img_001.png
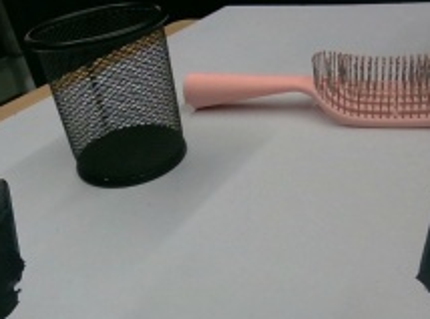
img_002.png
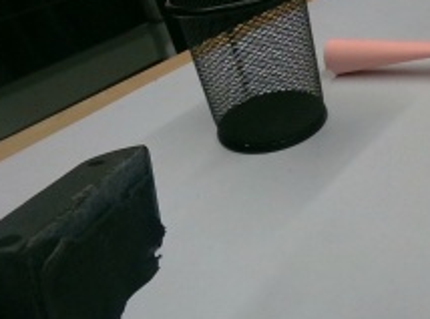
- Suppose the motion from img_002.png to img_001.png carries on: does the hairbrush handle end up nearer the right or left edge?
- left
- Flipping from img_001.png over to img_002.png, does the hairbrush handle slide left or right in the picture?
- right
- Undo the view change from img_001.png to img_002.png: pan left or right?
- right
